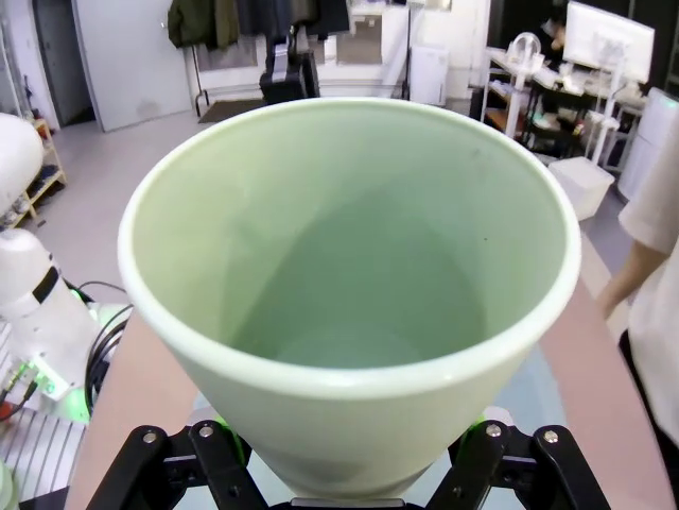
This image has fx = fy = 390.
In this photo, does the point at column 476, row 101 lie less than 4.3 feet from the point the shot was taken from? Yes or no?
No.
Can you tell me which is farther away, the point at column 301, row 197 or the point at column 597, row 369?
The point at column 597, row 369.
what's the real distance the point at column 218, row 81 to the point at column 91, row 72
About 4.4 feet.
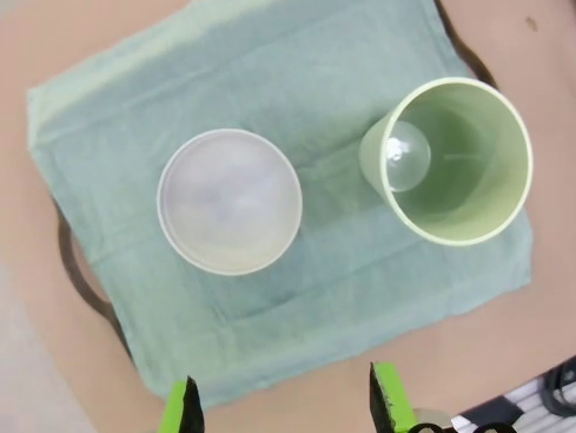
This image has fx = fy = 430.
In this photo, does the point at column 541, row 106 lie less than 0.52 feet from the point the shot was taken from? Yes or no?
No.
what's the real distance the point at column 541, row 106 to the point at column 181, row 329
About 1.4 feet.
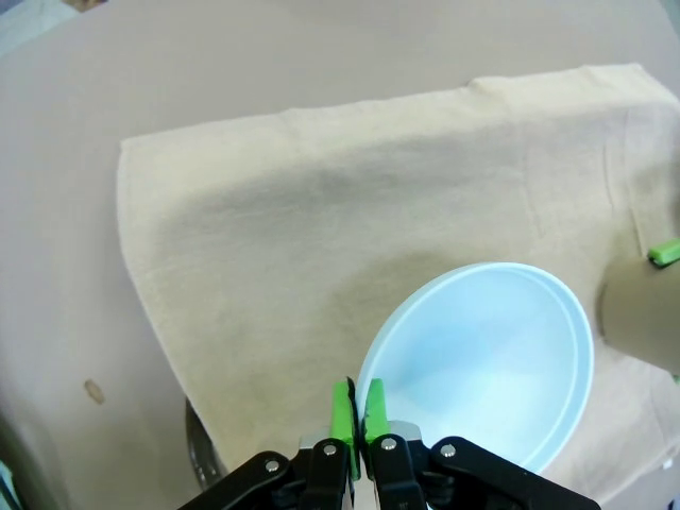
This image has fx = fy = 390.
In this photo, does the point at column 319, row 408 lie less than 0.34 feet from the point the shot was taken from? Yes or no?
No.
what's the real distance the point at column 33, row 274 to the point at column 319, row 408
About 0.6 feet.
